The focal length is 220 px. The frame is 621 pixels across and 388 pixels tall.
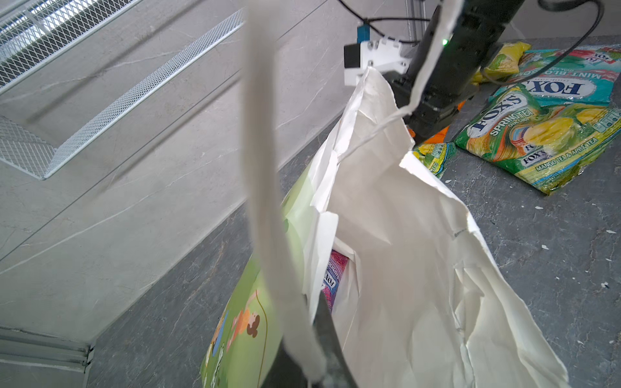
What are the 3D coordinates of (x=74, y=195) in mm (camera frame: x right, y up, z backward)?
(-439, -21, -402)

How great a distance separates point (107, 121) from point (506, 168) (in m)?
0.574

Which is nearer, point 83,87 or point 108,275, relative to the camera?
point 83,87

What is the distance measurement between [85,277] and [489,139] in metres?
0.802

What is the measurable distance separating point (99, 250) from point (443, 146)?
70.0 centimetres

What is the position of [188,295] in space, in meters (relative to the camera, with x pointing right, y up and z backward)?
(-0.250, -0.215, -0.443)

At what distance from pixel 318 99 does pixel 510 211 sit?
46.4cm

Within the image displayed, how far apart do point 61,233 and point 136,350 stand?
25.3 centimetres

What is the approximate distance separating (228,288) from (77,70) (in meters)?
0.420

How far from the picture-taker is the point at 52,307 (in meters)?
0.452

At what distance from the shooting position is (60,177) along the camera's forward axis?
38.3 cm

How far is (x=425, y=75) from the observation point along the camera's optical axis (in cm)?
20.1

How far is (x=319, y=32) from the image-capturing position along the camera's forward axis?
525 mm

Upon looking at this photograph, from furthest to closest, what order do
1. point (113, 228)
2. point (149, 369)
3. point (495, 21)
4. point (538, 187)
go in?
1. point (113, 228)
2. point (149, 369)
3. point (538, 187)
4. point (495, 21)

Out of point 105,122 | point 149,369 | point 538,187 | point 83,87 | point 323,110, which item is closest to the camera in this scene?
point 538,187

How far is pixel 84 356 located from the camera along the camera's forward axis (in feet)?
1.627

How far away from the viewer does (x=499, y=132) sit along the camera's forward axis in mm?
319

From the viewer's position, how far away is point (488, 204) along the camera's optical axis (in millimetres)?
301

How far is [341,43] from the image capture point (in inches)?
22.30

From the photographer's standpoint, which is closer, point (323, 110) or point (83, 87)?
point (83, 87)

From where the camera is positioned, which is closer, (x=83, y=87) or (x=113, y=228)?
(x=83, y=87)

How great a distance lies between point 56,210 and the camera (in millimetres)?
397

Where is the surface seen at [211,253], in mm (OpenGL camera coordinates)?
(-226, -147, -491)
